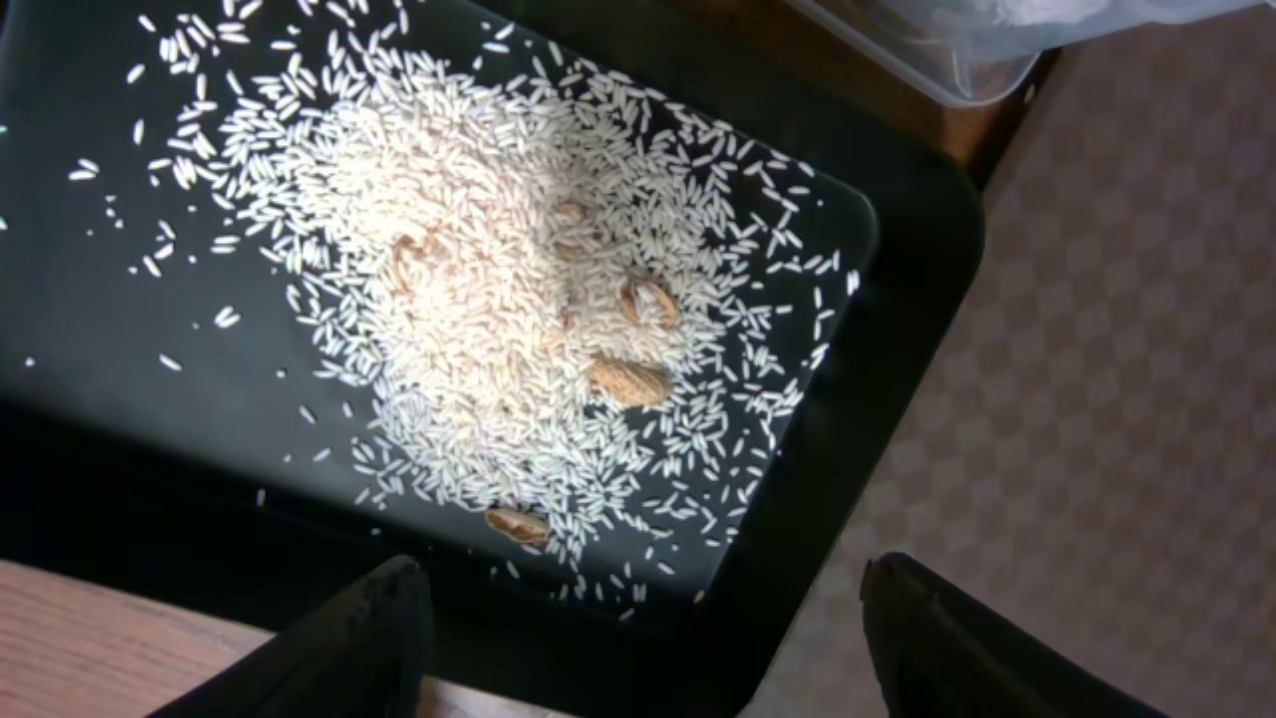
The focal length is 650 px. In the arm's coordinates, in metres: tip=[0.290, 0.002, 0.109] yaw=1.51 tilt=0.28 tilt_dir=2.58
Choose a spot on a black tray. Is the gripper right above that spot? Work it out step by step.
Black tray: pixel (134, 519)
Spot straight below the gripper: (591, 391)
Error right in the picture ≈ -0.130 m
Error up in the picture ≈ -0.031 m
Picture right, in the arm's axes = (cos(yaw), sin(yaw)) = (cos(1.51), sin(1.51)) = (0.061, 0.998)
Picture up, in the arm's axes = (-sin(yaw), cos(yaw)) = (-0.998, 0.061)
Move = error right * picture right + error up * picture up = -0.130 * (0.061, 0.998) + (-0.031) * (-0.998, 0.061) = (0.023, -0.132) m
New position = tip + move = (0.290, 0.002) + (0.023, -0.132) = (0.313, -0.130) m
Length of the move = sqrt(0.023^2 + (-0.132)^2) = 0.134 m
Lined up (within 0.02 m)? 0.134 >= 0.02, so no
